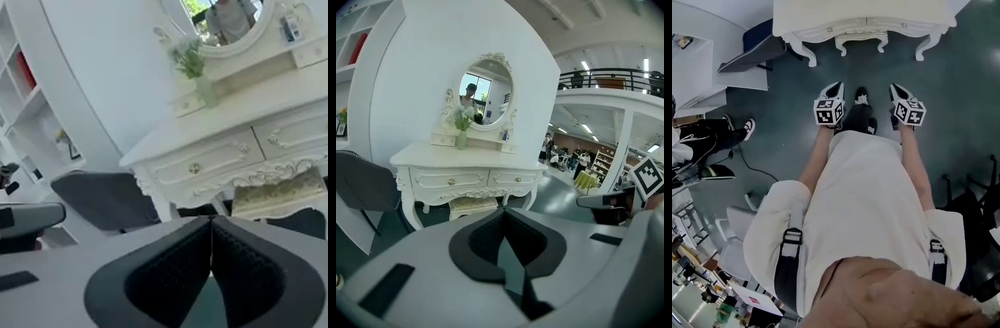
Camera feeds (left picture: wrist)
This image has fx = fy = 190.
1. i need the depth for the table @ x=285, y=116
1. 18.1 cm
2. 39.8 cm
2
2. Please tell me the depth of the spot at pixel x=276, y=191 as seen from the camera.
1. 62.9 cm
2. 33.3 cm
1
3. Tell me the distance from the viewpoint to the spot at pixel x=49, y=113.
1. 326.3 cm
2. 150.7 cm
2
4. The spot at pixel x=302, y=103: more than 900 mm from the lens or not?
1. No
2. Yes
1
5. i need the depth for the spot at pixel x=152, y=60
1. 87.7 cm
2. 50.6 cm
1
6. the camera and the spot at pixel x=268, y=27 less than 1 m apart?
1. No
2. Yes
2
